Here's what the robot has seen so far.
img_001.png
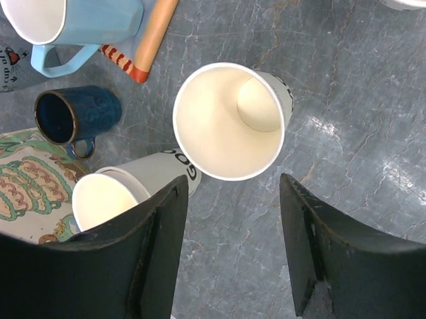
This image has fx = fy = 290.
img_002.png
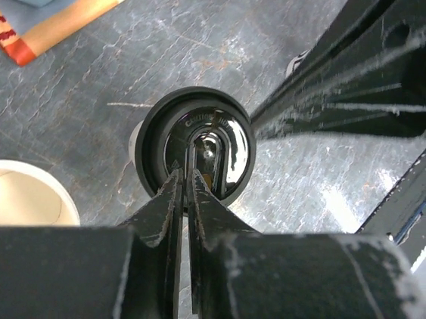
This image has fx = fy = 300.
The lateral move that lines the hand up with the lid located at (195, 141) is 0.7 cm to the right.
